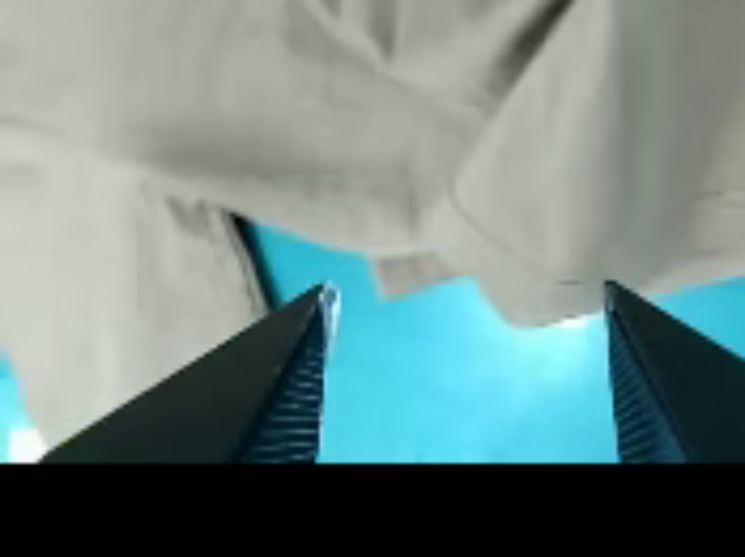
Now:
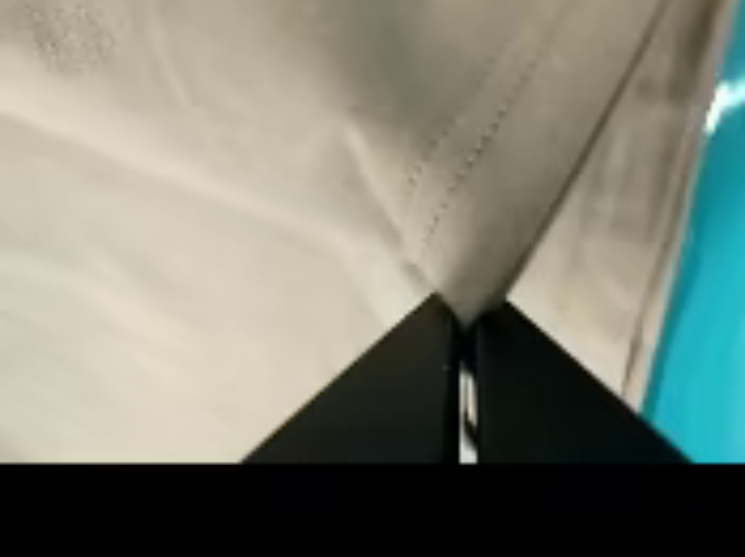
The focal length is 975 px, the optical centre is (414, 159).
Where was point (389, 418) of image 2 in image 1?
on the gripper
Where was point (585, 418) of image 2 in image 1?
on the gripper
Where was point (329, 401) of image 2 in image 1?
on the gripper
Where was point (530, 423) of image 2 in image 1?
on the gripper
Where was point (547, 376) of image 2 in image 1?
on the gripper
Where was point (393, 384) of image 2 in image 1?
on the gripper
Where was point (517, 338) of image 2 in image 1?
on the gripper
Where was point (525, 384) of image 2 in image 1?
on the gripper
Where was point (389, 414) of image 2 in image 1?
on the gripper
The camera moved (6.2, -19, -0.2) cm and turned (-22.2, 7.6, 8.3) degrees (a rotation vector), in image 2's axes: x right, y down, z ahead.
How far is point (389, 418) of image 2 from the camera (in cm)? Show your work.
Match in image 1: it moves with the camera, so can't triangulate
Estimated depth ≈ 11.5 cm
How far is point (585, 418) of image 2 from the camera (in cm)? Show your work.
Match in image 1: it moves with the camera, so can't triangulate
Estimated depth ≈ 11.6 cm
